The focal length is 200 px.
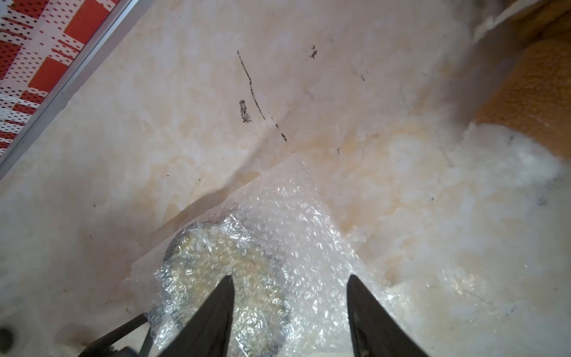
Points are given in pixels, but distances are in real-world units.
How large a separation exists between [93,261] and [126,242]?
77mm

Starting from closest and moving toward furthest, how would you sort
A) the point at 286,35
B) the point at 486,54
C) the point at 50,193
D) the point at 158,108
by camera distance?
the point at 486,54, the point at 286,35, the point at 158,108, the point at 50,193

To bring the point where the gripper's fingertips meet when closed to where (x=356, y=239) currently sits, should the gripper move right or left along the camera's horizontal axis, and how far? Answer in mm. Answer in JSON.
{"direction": "right", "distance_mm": 62}

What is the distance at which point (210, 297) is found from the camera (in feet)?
0.254

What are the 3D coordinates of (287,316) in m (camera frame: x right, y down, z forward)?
(0.002, 0.133, 0.204)

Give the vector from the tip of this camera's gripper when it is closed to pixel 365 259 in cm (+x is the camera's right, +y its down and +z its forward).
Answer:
(7.0, 1.8, 8.2)

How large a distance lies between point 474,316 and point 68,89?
0.517 meters

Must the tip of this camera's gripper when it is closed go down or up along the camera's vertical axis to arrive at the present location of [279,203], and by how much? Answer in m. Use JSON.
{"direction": "up", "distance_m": 0.026}

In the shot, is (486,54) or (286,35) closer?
(486,54)

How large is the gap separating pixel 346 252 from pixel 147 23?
0.313m

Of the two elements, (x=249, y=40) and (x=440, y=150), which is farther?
(x=249, y=40)

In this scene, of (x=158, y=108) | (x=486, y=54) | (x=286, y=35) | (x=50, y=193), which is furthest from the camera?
(x=50, y=193)

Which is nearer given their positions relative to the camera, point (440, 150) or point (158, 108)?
point (440, 150)

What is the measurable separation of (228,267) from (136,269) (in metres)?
0.142

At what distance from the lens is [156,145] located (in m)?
0.237

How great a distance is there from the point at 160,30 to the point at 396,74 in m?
0.249

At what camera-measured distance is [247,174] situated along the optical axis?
0.205 metres

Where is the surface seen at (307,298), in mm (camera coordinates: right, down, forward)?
(21, 112, 196)

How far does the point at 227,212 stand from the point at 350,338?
6.50 inches

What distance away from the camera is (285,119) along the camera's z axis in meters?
0.189

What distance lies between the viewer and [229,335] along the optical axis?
86mm

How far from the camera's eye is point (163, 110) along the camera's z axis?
230mm

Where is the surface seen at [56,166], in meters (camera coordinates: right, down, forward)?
(-0.338, -0.014, 0.294)

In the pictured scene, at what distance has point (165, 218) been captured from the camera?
0.242 m

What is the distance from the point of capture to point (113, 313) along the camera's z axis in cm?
28.3

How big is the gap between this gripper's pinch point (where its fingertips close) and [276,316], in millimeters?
142

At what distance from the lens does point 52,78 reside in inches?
11.82
